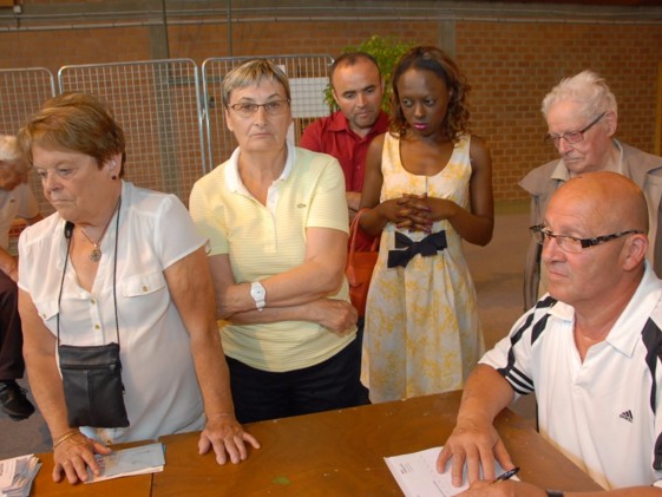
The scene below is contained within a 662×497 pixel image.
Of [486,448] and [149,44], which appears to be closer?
[486,448]

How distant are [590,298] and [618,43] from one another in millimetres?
9359

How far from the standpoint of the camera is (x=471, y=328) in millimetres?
2408

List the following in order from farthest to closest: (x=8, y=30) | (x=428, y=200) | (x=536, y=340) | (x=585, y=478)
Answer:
(x=8, y=30) > (x=428, y=200) > (x=536, y=340) > (x=585, y=478)

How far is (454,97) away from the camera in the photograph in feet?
7.60

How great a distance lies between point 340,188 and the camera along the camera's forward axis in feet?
6.20

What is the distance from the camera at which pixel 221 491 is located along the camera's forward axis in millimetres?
1273

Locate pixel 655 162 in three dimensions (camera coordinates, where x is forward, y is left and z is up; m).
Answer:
(2.16, -1.17, 0.31)

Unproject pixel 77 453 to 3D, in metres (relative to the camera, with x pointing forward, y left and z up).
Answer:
(1.40, 0.59, -0.48)

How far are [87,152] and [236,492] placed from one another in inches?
35.1

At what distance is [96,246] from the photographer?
1.60m

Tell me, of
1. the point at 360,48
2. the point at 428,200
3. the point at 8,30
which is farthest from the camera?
the point at 8,30

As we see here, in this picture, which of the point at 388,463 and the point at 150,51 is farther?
the point at 150,51

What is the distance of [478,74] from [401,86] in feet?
23.4

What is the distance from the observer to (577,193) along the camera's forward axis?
1.36m

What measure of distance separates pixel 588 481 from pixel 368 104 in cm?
213

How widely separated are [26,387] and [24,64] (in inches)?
196

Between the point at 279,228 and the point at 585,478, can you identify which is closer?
the point at 585,478

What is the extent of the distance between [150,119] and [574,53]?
21.1 ft

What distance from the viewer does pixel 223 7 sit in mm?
7818

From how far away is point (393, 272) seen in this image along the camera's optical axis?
2.39 metres

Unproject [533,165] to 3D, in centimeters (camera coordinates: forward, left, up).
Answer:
(935, -317, 129)

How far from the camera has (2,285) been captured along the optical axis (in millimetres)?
3527
